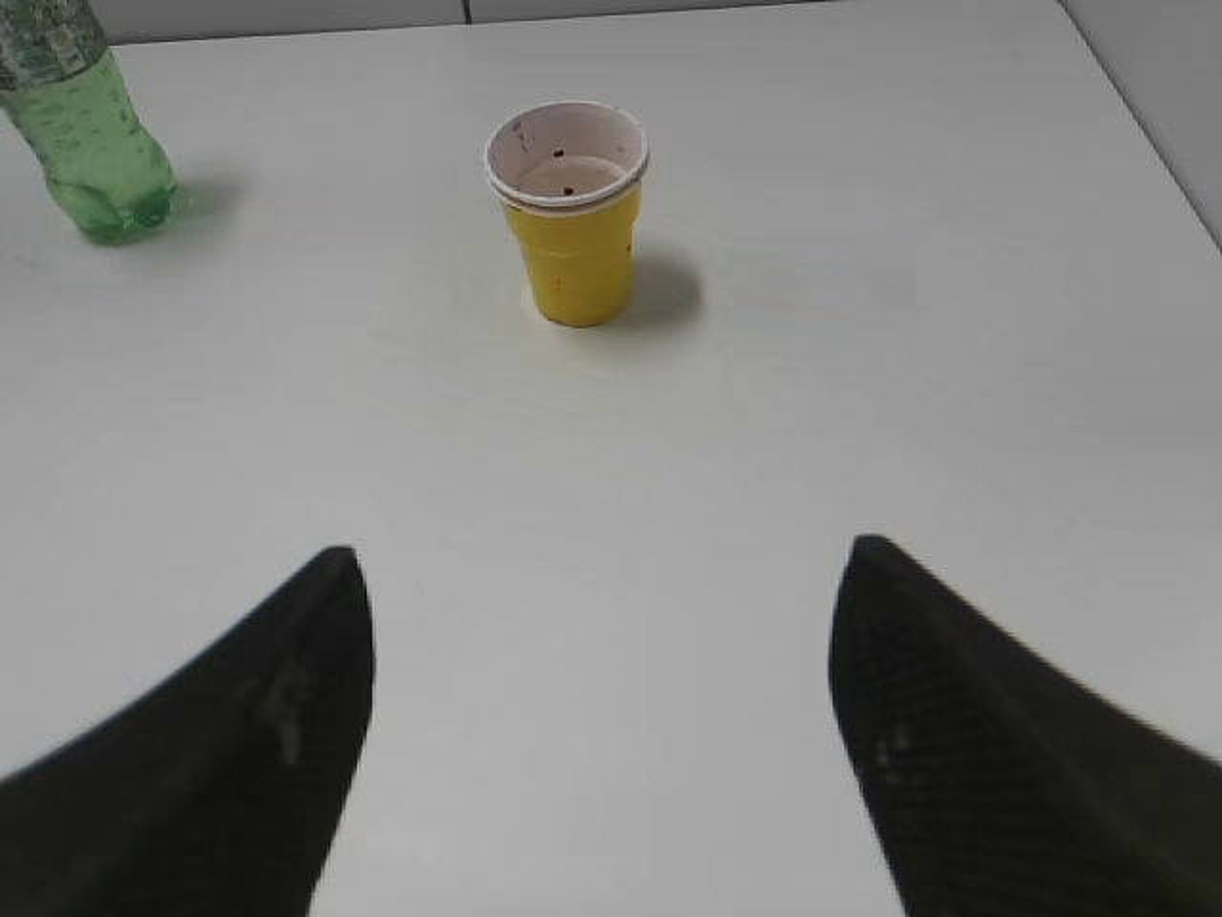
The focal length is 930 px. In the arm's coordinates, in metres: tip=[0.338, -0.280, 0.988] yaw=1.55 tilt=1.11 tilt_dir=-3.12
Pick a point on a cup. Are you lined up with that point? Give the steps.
Cup: at (566, 163)
Spot straight below the gripper: below the image
Gap right in the image ≈ -0.025 m
Gap up in the image ≈ 0.315 m
Image right, in the arm's axes = (cos(yaw), sin(yaw)) = (cos(1.55), sin(1.55)) = (0.021, 1.000)
Image up, in the arm's axes = (-sin(yaw), cos(yaw)) = (-1.000, 0.021)
Move = gap right * image right + gap up * image up = -0.025 * (0.021, 1.000) + 0.315 * (-1.000, 0.021) = (-0.316, -0.018) m
Target = tip + move = (0.338, -0.280) + (-0.316, -0.018) = (0.022, -0.298) m
Length of the move = sqrt((-0.316)^2 + (-0.018)^2) = 0.317 m
Lined up (within 0.02 m)? 0.317 >= 0.02, so no
